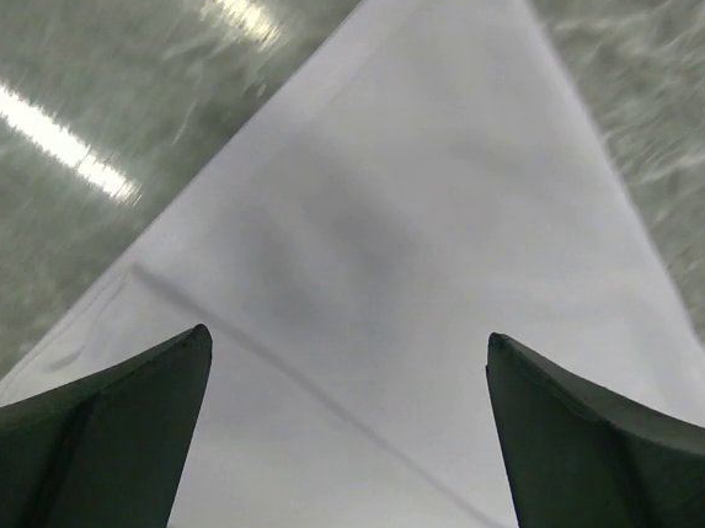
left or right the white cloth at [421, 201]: Right.
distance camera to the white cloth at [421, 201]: 24.6 cm.
